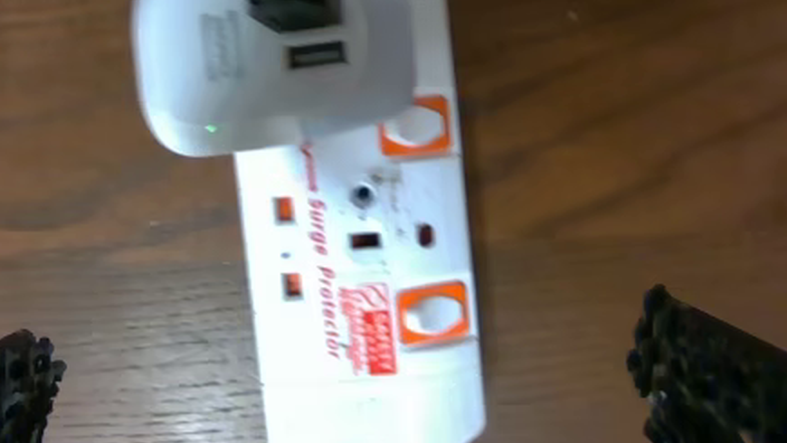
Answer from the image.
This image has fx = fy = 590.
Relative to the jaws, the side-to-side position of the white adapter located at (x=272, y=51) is 0.011 m to the left.
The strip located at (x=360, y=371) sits 0.079 m from the gripper's fingertips.
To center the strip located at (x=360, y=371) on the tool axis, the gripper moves 0.012 m to the right and 0.056 m down.
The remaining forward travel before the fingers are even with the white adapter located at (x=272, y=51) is 0.059 m.
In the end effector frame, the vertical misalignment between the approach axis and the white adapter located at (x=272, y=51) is 0.036 m up.
